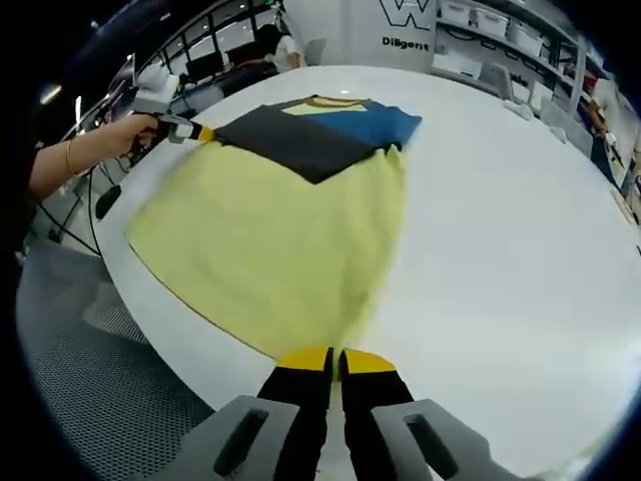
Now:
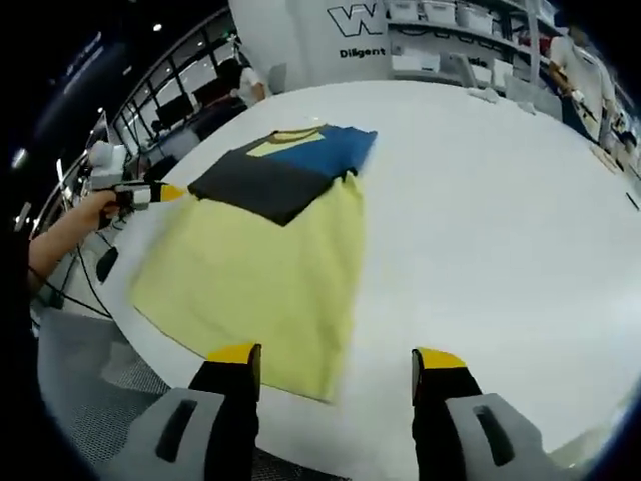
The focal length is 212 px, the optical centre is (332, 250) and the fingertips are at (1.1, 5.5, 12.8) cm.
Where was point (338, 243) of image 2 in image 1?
[373, 210]
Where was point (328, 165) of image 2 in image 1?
[370, 135]
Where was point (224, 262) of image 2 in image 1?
[240, 208]
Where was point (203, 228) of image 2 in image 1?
[224, 174]
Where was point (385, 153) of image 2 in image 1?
[427, 138]
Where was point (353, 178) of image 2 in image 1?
[397, 152]
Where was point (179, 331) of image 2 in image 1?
[174, 278]
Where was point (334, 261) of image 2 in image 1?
[368, 228]
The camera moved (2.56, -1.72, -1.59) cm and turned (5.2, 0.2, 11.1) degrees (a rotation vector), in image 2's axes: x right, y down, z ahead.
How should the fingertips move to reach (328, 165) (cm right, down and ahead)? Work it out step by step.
Same point in image 1: (370, 135)
Lens distortion: too large to triangulate
Estimated depth ≈ 27.9 cm
Right of the camera ≈ -0.6 cm
Down from the camera ≈ -11.9 cm
Offset = (right, down, depth) − fingertips = (-0.6, -11.9, 27.9) − (1.1, 5.5, 12.8) = (-1.7, -17.4, 15.1) cm
Would closing now pinch that exact spot? no
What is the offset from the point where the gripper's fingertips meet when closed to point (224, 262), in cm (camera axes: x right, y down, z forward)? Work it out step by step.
Same point in image 1: (240, 208)
Lens distortion: too large to triangulate
Estimated depth ≈ 21.1 cm
Right of the camera ≈ -11.8 cm
Down from the camera ≈ 1.2 cm
Offset = (right, down, depth) − fingertips = (-11.8, 1.2, 21.1) − (1.1, 5.5, 12.8) = (-12.9, -4.3, 8.3) cm
Would closing now pinch that exact spot? no
